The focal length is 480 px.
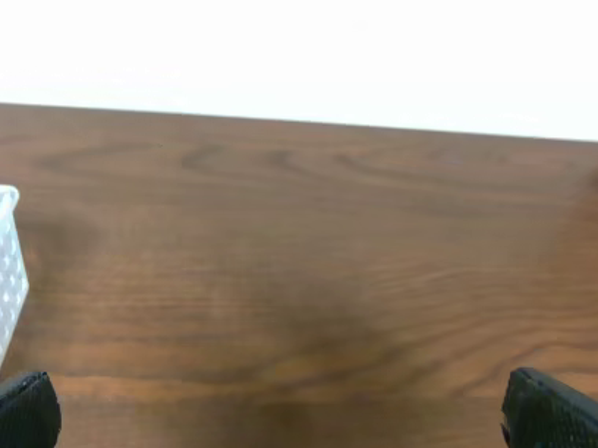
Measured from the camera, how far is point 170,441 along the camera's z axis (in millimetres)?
286

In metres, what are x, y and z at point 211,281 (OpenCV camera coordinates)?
(-0.071, 0.047, 0.382)

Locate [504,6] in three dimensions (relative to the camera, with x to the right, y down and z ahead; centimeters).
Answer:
(21.5, -22.8, 51.3)

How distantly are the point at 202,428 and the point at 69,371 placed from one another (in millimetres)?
98

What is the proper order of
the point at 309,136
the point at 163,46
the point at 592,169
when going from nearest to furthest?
the point at 163,46
the point at 309,136
the point at 592,169

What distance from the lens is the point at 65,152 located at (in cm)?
46.6

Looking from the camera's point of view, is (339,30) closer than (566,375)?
No

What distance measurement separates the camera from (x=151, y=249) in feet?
1.296

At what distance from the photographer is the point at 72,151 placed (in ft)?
1.541

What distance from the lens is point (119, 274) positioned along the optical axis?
0.370 m

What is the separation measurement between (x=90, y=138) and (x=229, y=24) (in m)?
0.187

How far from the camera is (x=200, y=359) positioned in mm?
330

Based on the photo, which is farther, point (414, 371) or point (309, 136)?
point (309, 136)

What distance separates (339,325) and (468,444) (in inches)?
4.67

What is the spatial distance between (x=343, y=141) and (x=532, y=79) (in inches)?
9.30

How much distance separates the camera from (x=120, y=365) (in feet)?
1.038

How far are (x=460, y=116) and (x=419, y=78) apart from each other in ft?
0.274

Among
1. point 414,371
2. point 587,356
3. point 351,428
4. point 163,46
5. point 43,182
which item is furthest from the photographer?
point 163,46

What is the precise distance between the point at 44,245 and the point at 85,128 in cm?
17.5

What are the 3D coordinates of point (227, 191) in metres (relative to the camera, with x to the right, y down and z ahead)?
(-0.070, -0.032, 0.465)

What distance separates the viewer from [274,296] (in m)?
0.382

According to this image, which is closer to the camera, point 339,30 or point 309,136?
point 339,30

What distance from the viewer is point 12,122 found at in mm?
486
